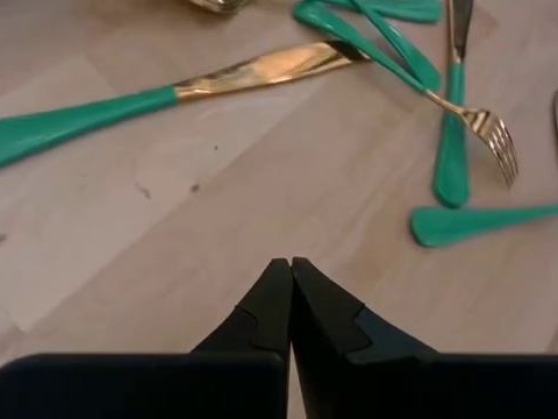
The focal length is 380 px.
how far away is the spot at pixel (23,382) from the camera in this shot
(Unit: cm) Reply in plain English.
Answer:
The camera sees the spot at pixel (23,382) at a depth of 3.3 cm.
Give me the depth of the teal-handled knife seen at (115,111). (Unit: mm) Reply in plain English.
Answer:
Seen from the camera, the teal-handled knife seen at (115,111) lies at a depth of 168 mm.
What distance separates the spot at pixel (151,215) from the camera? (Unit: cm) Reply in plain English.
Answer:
From where the picture was taken, the spot at pixel (151,215) is about 16.2 cm away.
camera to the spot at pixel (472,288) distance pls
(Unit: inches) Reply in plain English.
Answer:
From the lens, the spot at pixel (472,288) is about 8.0 in away.
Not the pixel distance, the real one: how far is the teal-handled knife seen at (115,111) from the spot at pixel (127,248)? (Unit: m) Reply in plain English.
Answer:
The teal-handled knife seen at (115,111) and the spot at pixel (127,248) sit about 0.064 m from each other.
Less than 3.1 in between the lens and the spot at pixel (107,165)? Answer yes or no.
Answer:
no
